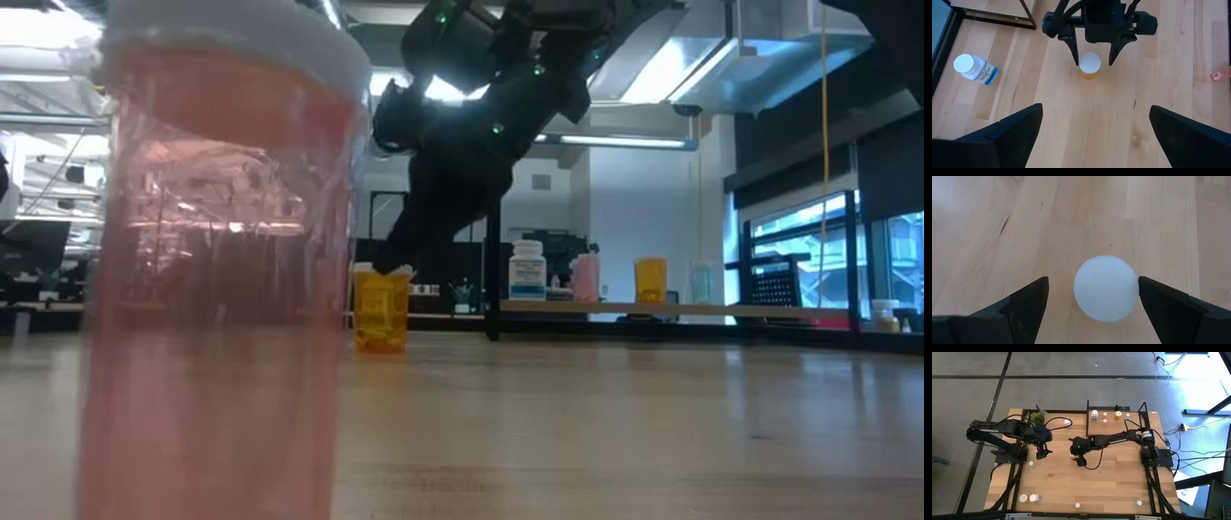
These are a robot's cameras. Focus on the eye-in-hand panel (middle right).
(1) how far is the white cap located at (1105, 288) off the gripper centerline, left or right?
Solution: 0.6 cm to the right
